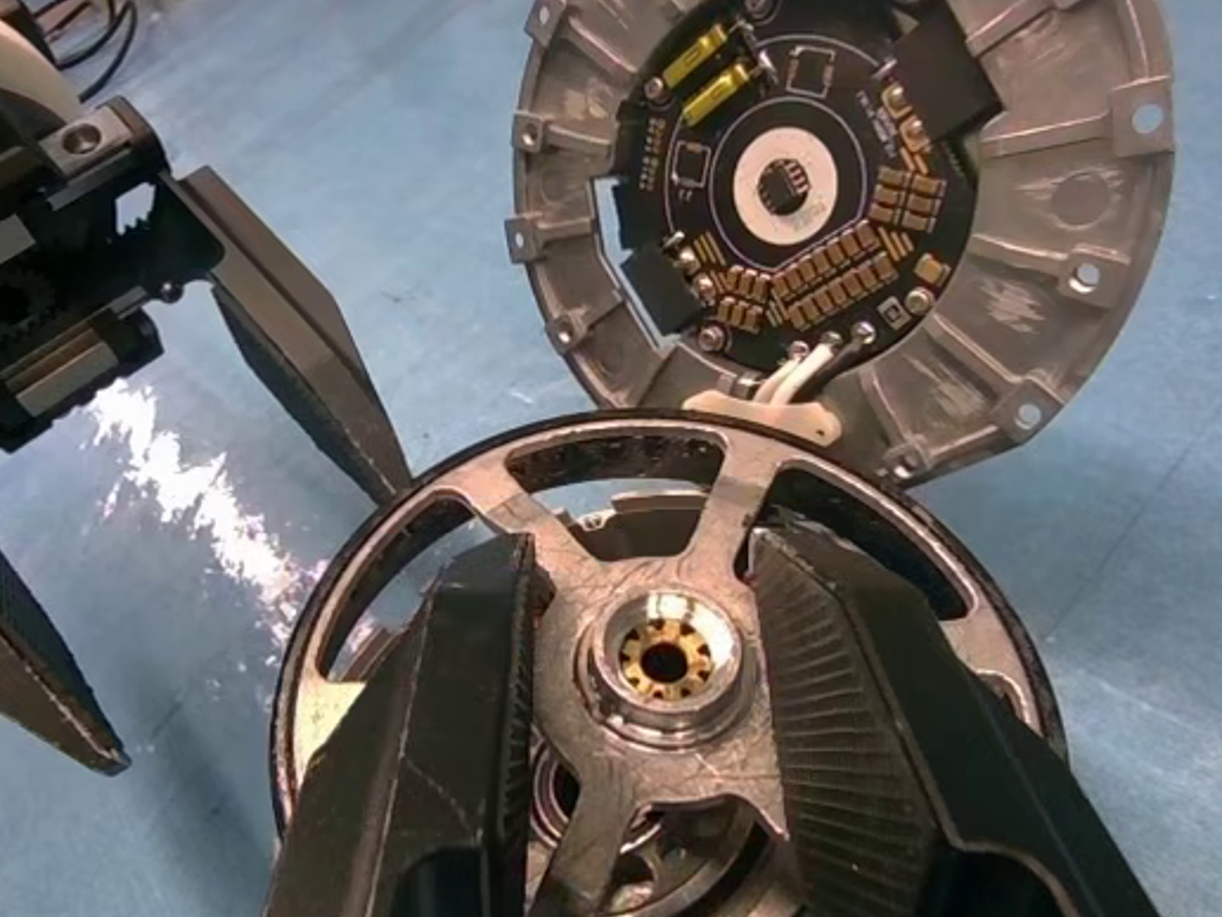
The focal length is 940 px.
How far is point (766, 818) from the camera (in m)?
0.089
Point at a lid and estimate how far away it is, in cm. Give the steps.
Pixel: (846, 136)
Edges: (515, 184), (1171, 184)
Span in the image = 1171 − 515 = 656 px
Physical span ≈ 9.2 cm
Depth = focal length × physical span ÷ span in the image = 940 × 9.2 ÷ 656 = 13.2 cm
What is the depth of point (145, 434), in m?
0.307
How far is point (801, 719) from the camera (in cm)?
8.4
